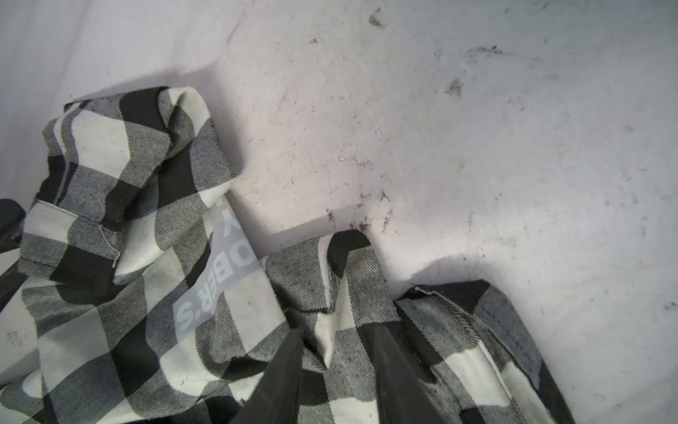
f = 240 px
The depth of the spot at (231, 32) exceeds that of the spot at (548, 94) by 3.5 cm.
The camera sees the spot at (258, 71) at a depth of 15.2 cm.
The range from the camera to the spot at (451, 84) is 12.8 cm.
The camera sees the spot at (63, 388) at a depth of 15.6 cm.
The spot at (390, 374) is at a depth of 7.0 cm.
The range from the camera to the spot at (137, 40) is 17.1 cm.
